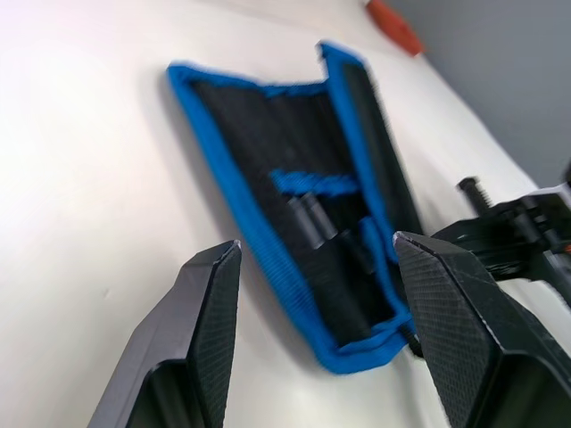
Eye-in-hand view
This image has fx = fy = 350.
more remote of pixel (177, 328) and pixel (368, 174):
Pixel (368, 174).
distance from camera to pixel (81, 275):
11 centimeters.
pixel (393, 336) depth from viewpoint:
16 centimeters.
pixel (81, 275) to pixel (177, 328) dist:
6 centimeters.
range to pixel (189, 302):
7 centimeters.
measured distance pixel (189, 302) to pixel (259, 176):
9 centimeters.
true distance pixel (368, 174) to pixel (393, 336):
9 centimeters.
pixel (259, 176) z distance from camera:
15 centimeters.
